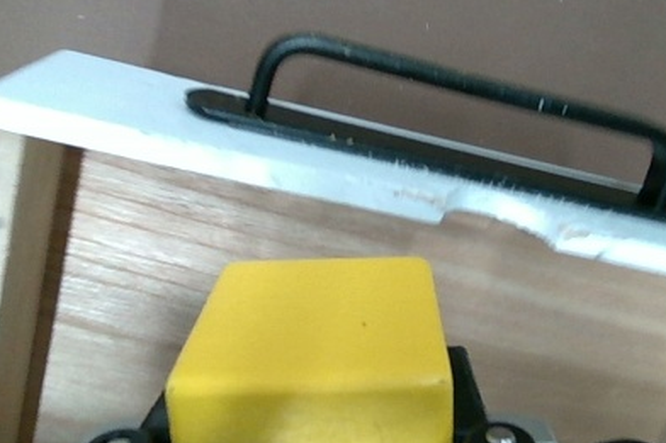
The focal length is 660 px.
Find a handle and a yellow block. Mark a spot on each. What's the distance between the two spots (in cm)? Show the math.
Handle: pixel (665, 168), depth: about 23.6 cm
Yellow block: pixel (310, 386), depth: about 11.6 cm
Difference in the image plane: about 12.1 cm
Depth difference = 23.6 - 11.6 = 12.0 cm
Total distance = sqrt(difference in the image plane^2 + depth difference^2) = sqrt(12.1^2 + 12.0^2) = 17.0 cm
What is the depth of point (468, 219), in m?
0.26
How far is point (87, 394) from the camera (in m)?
0.27
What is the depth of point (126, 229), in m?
0.25
